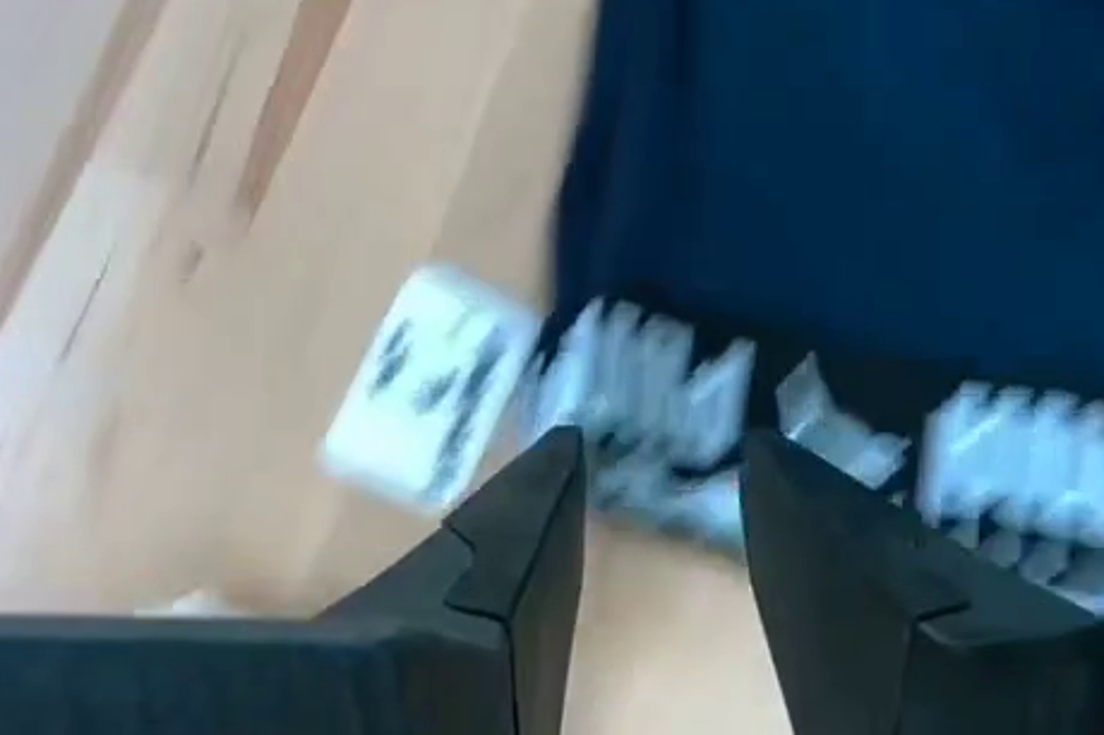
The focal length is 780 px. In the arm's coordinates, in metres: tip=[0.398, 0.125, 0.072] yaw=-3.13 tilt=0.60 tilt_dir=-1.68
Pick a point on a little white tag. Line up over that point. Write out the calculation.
Little white tag: at (438, 375)
Going straight down, the gripper lands at: (617, 493)
Error right in the picture ~ -0.045 m
Error up in the picture ~ 0.029 m
Picture right, in the arm's axes = (cos(yaw), sin(yaw)) = (cos(-3.13), sin(-3.13)) = (-1.000, -0.012)
Picture up, in the arm's axes = (-sin(yaw), cos(yaw)) = (0.012, -1.000)
Move = error right * picture right + error up * picture up = -0.045 * (-1.000, -0.012) + 0.029 * (0.012, -1.000) = (0.045, -0.028) m
New position = tip + move = (0.398, 0.125) + (0.045, -0.028) = (0.443, 0.097) m
Distance to move = sqrt(0.045**2 + (-0.028)**2) = 0.053 m
Lined up to begin with (within 0.02 m)? 0.053 >= 0.02, so no
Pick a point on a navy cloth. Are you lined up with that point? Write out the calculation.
Navy cloth: at (934, 97)
Going straight down, the gripper lands at: (617, 493)
Error right in the picture ~ 0.091 m
Error up in the picture ~ 0.109 m
Picture right, in the arm's axes = (cos(yaw), sin(yaw)) = (cos(-3.13), sin(-3.13)) = (-1.000, -0.012)
Picture up, in the arm's axes = (-sin(yaw), cos(yaw)) = (0.012, -1.000)
Move = error right * picture right + error up * picture up = 0.091 * (-1.000, -0.012) + 0.109 * (0.012, -1.000) = (-0.090, -0.110) m
New position = tip + move = (0.398, 0.125) + (-0.090, -0.110) = (0.308, 0.015) m
Distance to move = sqrt((-0.090)**2 + (-0.110)**2) = 0.142 m
Lined up (within 0.02 m)? 0.142 >= 0.02, so no
